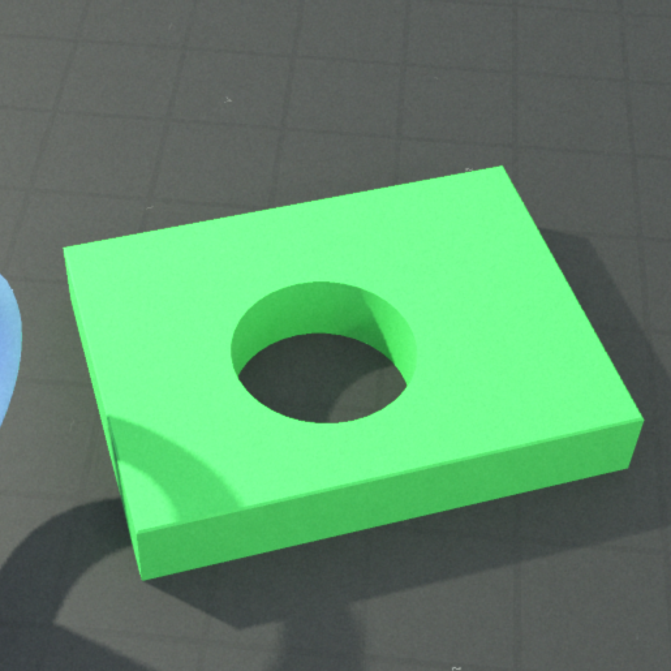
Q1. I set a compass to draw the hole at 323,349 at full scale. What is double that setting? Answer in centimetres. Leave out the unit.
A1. 4.3

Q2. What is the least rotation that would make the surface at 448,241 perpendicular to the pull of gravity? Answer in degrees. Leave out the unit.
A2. 0

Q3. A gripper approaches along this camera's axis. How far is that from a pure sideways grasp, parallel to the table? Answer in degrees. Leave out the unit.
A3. 49

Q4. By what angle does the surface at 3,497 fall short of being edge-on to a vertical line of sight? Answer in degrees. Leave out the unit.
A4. 90

